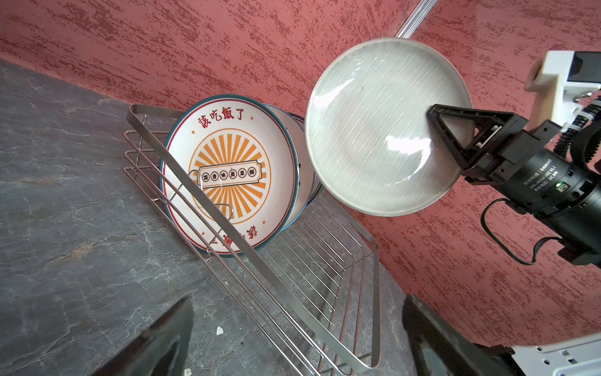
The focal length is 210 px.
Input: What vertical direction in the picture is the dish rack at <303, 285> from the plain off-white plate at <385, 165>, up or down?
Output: Down.
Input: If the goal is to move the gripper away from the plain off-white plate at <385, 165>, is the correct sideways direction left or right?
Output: Left.
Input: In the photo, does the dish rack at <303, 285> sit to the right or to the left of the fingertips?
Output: Right.
